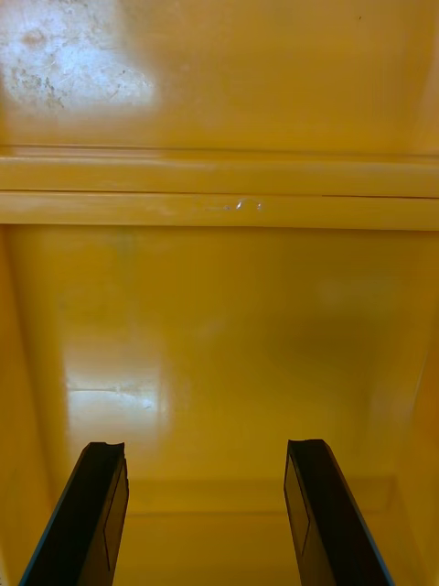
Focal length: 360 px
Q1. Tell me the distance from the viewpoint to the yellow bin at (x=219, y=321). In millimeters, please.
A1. about 258 millimeters

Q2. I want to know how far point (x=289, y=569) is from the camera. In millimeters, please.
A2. about 285 millimeters

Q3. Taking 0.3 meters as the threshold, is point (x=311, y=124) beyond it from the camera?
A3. no

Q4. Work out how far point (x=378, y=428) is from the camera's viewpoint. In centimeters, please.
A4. about 29.4 centimeters

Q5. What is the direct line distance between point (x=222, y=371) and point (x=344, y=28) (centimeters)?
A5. about 23.1 centimeters

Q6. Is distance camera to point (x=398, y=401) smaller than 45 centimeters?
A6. yes

